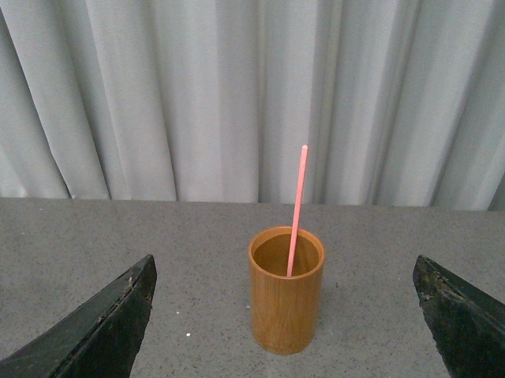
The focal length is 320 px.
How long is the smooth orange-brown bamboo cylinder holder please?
0.148 meters
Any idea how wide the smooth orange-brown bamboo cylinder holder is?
0.073 meters
